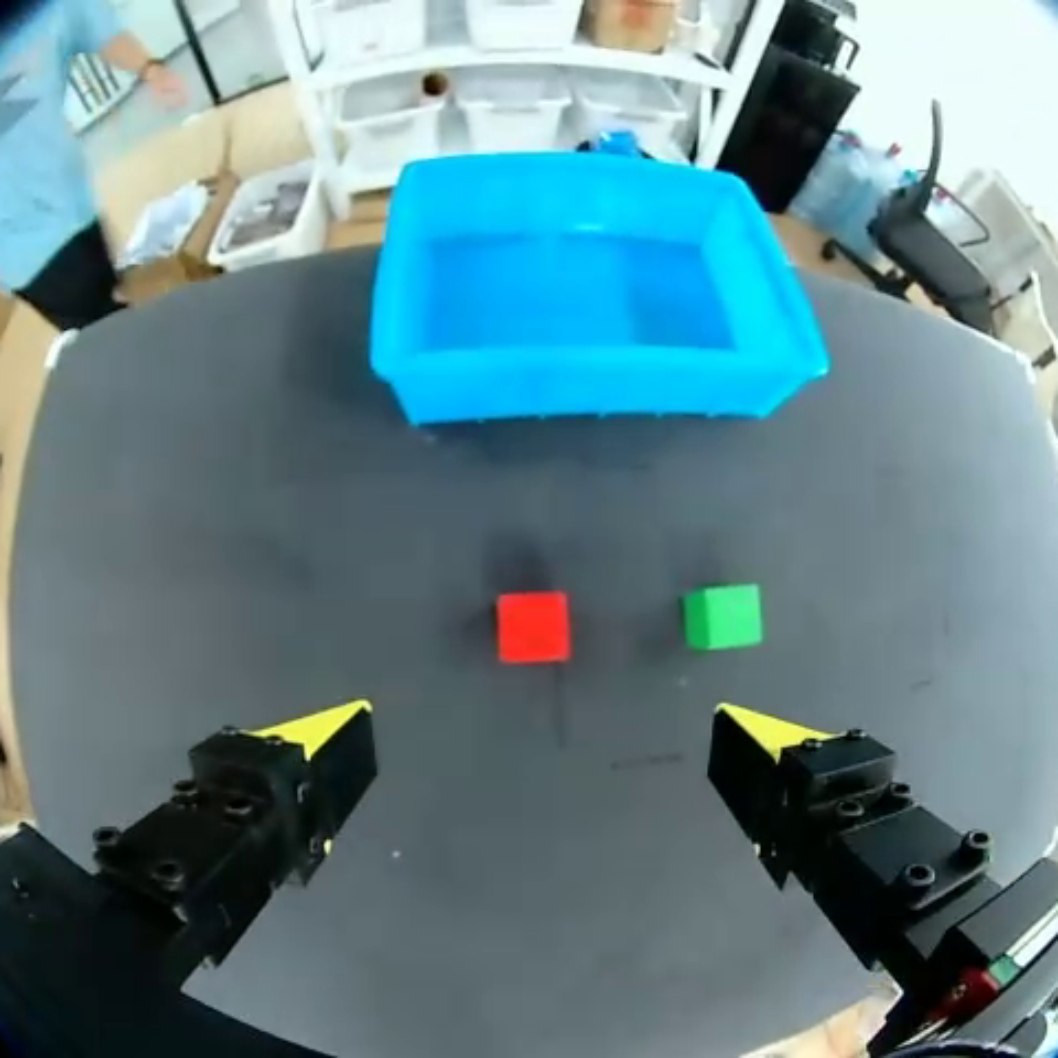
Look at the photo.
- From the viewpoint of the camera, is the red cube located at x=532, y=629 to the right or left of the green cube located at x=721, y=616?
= left
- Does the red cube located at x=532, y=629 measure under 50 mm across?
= yes
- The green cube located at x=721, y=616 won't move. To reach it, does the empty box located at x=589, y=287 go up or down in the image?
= down
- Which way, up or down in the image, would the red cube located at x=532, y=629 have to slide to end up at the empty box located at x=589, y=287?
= up
